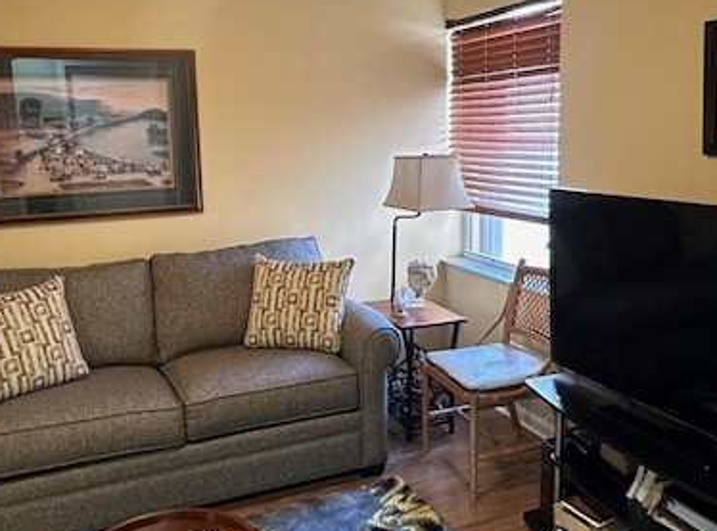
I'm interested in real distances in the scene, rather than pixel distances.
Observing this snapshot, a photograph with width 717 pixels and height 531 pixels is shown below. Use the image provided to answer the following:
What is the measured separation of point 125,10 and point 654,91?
241 centimetres

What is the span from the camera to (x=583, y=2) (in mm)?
2926

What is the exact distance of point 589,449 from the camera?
2.52 metres

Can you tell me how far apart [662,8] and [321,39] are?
69.6 inches

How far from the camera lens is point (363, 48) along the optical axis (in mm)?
3795

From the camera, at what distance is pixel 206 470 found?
2.78m

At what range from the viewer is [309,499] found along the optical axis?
9.62 ft

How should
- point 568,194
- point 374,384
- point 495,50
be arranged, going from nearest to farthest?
point 568,194 < point 374,384 < point 495,50

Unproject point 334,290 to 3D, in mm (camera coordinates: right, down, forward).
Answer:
(-110, 107, 3152)

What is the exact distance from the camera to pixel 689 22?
2472 millimetres

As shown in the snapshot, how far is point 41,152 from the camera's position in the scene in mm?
3202

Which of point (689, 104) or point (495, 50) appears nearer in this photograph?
point (689, 104)

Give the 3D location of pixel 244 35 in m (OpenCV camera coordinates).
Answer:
(-0.59, -1.20, 3.51)

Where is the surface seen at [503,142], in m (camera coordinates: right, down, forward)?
(0.76, -0.65, 3.64)

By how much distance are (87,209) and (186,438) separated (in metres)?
1.30

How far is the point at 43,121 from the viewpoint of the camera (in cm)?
318

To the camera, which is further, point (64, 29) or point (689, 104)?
point (64, 29)

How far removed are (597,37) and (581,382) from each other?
142 cm

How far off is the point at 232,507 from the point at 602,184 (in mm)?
2031

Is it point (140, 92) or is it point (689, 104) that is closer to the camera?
point (689, 104)

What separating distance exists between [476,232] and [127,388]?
219cm

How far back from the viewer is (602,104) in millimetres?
2891

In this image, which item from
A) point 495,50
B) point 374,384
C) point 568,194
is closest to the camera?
point 568,194
